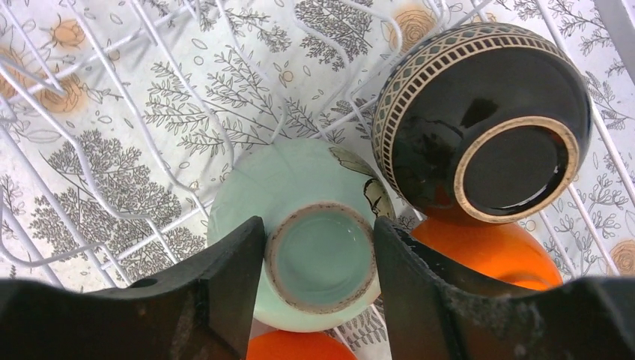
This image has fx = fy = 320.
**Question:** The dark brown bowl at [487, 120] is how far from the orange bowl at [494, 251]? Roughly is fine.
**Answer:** about 8 cm

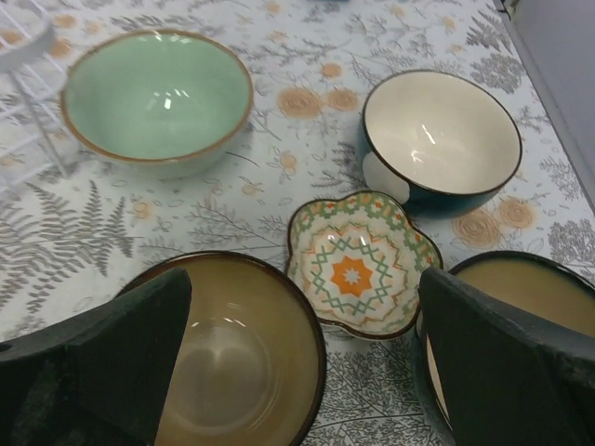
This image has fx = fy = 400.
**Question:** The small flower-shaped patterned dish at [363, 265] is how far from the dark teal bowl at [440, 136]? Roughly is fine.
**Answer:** about 13 cm

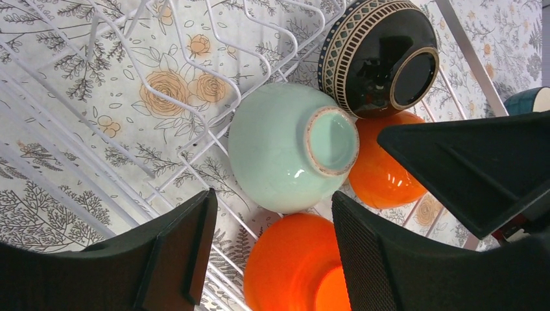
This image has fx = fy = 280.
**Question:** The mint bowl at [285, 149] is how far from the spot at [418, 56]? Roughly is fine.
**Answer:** about 13 cm

